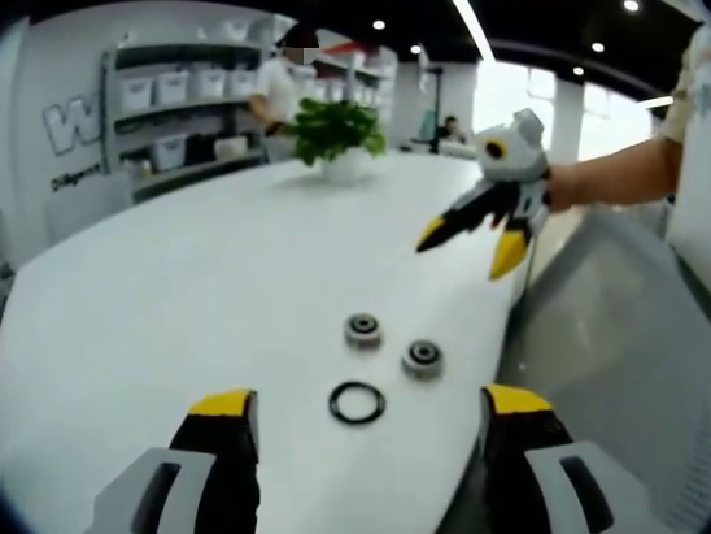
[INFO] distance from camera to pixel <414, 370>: 24.4 centimetres
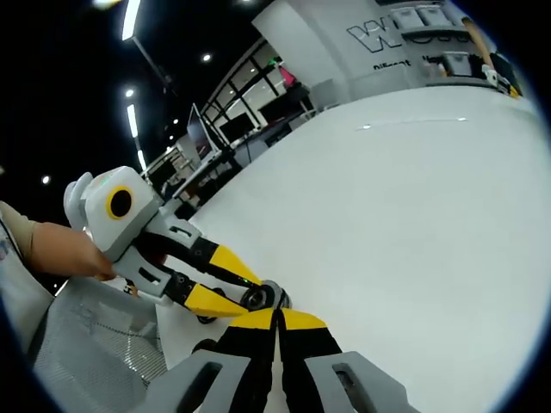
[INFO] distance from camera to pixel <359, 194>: 20.1 centimetres
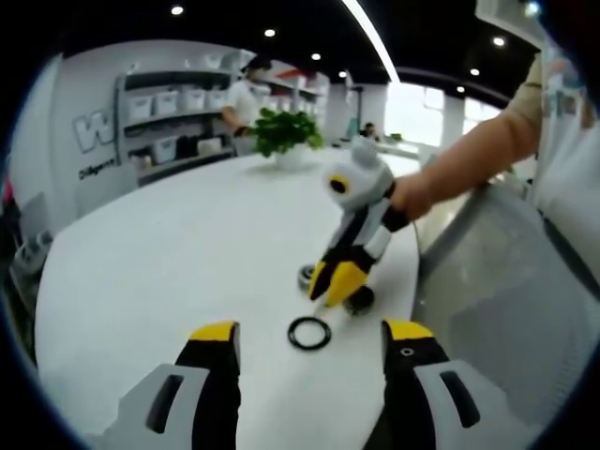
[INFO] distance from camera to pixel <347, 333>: 21.0 centimetres
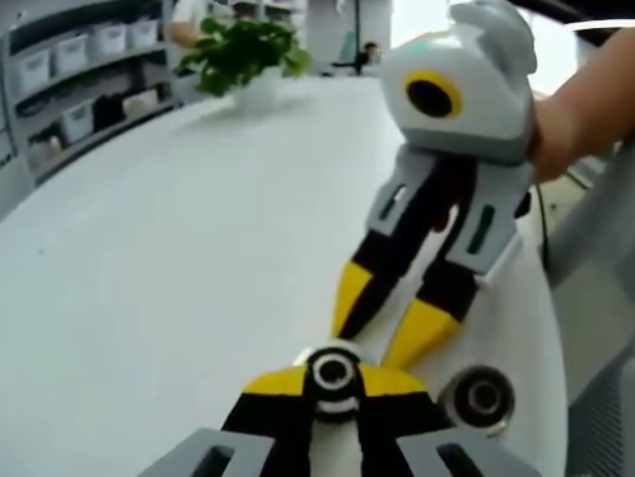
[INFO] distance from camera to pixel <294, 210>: 27.2 centimetres
